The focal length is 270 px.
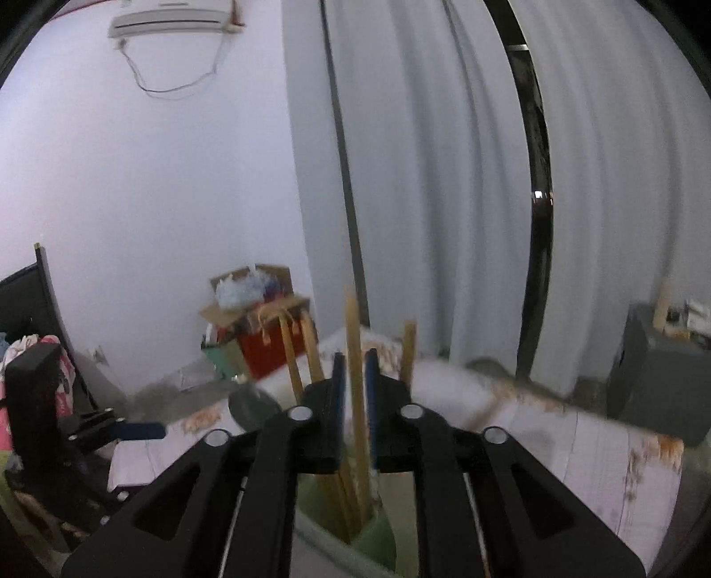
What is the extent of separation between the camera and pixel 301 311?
4.403 feet

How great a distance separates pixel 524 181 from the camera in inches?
30.25

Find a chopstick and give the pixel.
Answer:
(356, 355)

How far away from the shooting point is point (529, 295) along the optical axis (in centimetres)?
89.6

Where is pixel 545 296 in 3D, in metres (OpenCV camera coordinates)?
(0.734, 0.013, 0.855)

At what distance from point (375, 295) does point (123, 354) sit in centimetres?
151.0

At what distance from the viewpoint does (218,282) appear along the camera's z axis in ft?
4.975

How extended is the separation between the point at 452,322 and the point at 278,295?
0.893m

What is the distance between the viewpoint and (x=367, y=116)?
3.618 ft

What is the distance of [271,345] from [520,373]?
116.5 cm

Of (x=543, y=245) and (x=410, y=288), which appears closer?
(x=543, y=245)

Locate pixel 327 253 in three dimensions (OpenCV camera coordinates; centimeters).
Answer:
(-12.7, -19.9, 135.6)

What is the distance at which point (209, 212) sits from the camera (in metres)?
1.403

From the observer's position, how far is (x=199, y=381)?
1273 millimetres

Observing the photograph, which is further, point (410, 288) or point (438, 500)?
point (410, 288)

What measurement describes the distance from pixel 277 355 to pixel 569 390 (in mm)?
1371

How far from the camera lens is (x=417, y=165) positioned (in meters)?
1.027

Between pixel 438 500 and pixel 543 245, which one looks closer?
pixel 438 500
